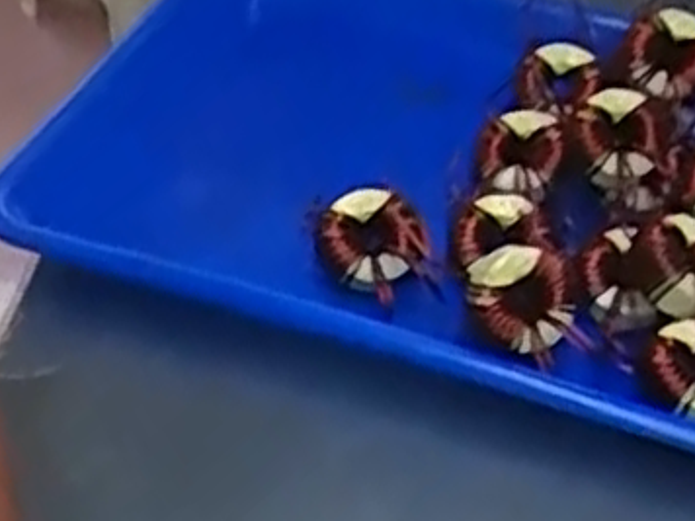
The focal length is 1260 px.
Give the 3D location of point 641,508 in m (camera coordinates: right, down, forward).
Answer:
(0.099, 0.083, 0.419)

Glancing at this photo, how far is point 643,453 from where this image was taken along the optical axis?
431 mm

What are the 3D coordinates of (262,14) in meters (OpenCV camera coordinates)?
(-0.043, -0.125, 0.651)

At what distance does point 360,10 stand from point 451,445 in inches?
11.27

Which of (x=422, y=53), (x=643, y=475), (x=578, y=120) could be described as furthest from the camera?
(x=422, y=53)

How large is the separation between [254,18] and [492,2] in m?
0.121

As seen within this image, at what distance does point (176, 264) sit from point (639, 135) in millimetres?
194

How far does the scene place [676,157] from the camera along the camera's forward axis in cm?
51.9

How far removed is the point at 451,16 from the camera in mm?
628

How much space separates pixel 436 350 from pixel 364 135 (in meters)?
0.145

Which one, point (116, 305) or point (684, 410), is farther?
point (116, 305)

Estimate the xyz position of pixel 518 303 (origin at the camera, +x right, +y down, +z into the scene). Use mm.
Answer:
(64, 16, 469)

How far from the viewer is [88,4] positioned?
84.37 inches

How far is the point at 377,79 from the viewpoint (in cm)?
60.5

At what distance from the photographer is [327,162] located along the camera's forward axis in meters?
0.549

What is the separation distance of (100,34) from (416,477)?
5.948 feet

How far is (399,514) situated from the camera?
417mm

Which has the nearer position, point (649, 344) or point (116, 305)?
point (649, 344)

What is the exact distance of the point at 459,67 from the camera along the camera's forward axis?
0.597 meters

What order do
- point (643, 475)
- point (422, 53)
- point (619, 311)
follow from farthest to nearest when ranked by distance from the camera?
point (422, 53) → point (619, 311) → point (643, 475)

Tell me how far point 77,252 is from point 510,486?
0.638 feet

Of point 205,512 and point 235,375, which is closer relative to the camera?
point 205,512

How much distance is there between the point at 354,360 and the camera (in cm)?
47.0
